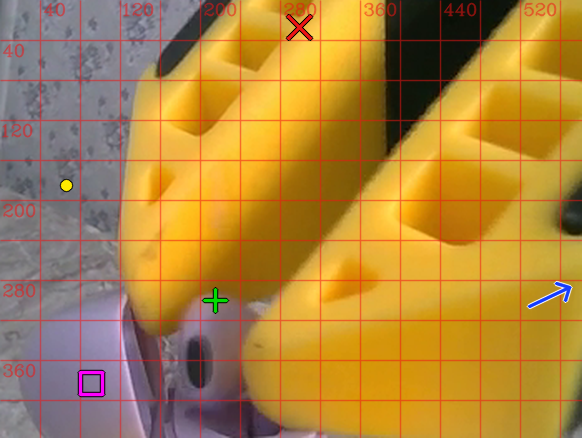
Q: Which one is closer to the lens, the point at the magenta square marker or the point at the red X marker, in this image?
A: Closer: the point at the magenta square marker
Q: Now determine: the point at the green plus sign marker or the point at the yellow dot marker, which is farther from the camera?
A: The point at the yellow dot marker, it's more distant.
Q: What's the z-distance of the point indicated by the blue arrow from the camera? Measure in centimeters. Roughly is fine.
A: Approximately 6cm.
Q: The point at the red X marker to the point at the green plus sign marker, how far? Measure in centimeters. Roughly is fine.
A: Just about 4cm.
